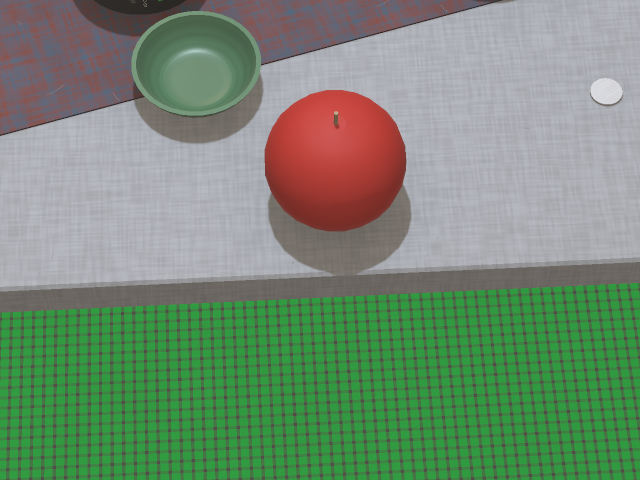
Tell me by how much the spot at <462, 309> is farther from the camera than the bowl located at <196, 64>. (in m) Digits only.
0.78
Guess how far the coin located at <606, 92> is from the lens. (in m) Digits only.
1.31
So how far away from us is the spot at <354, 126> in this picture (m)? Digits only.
1.21
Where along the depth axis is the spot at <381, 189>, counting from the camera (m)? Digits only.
1.21
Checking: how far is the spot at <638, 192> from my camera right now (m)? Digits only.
1.27
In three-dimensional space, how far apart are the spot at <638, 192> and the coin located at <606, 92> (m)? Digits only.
0.07
